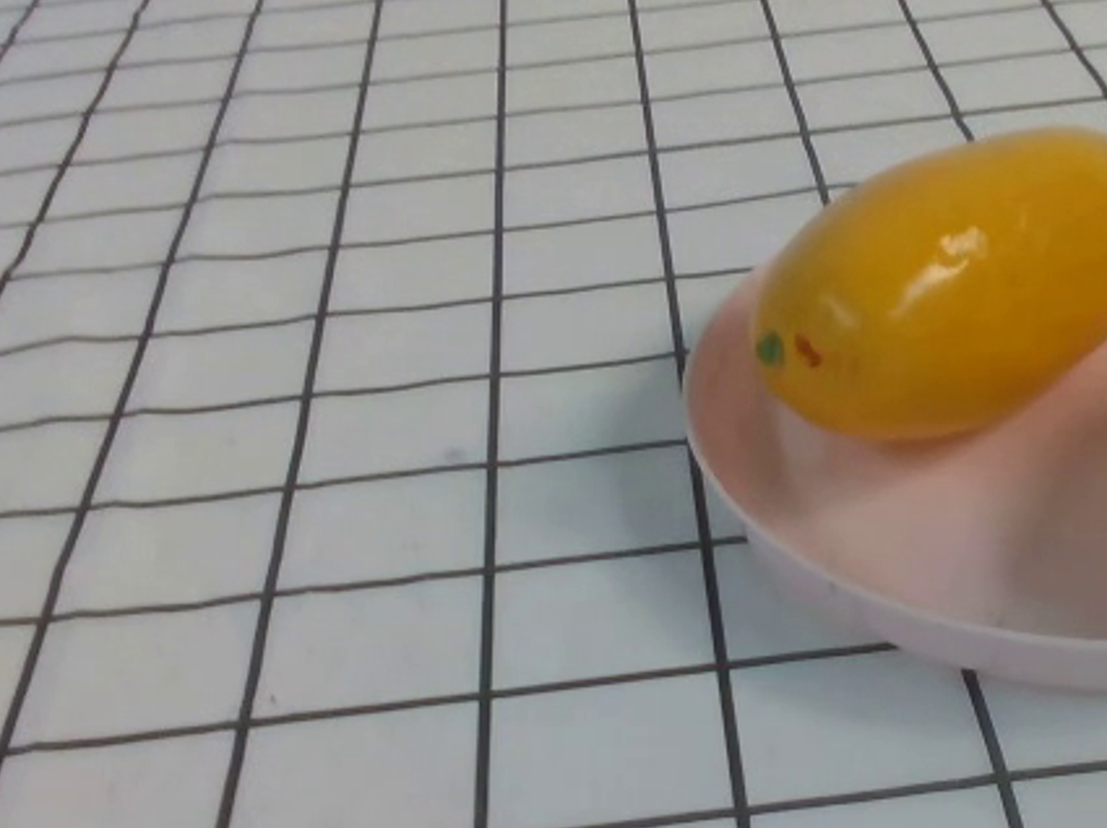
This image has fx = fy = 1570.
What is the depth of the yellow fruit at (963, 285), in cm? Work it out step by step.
True span ~ 5.6 cm
Endpoints: (903, 166), (1022, 403)
Span in pixels = sqrt((1022 - 903)**2 + (403 - 166)**2) = 265 px
Depth = focal length * true span / span in pixels = 1570 * 5.6 / 265 = 33.2 cm
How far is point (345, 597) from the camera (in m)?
0.347
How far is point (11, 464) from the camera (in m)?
0.400
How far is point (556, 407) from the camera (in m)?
0.396
